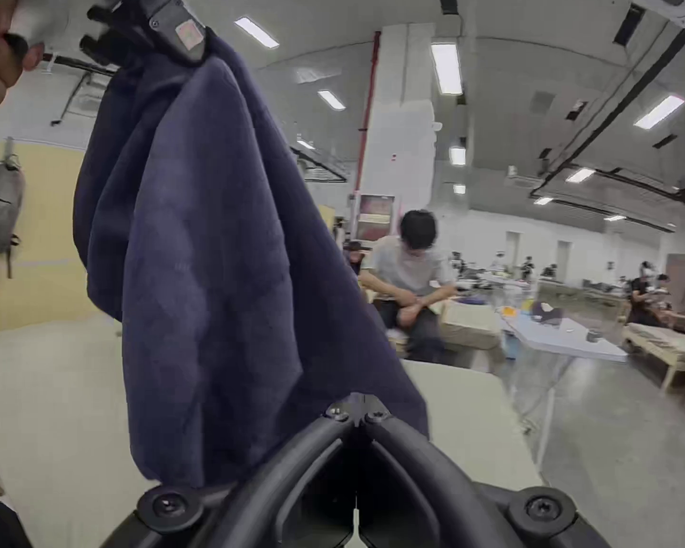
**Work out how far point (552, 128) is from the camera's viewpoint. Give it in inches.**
225.6

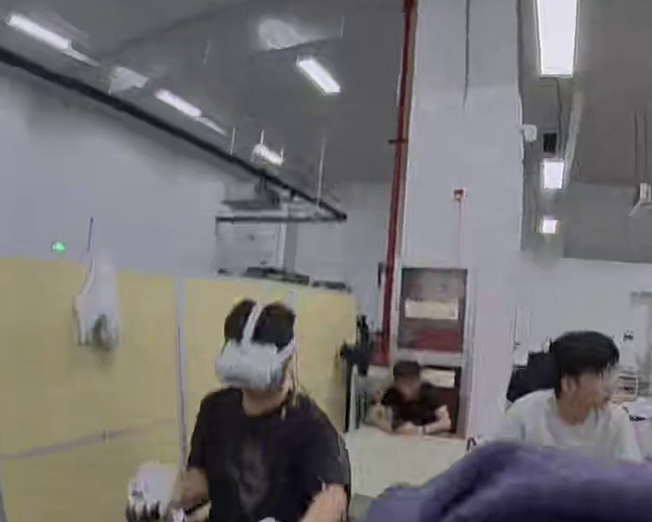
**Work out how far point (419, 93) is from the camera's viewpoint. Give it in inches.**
173.8

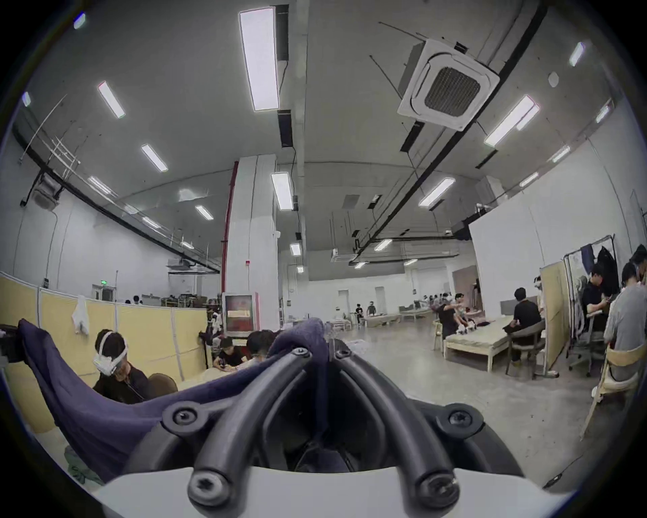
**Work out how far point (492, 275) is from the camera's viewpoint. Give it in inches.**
148.4

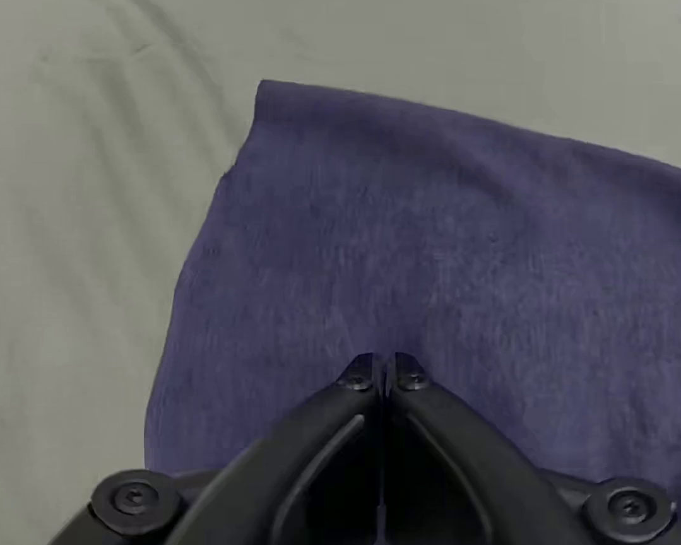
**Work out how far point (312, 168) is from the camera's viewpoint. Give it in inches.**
6.6

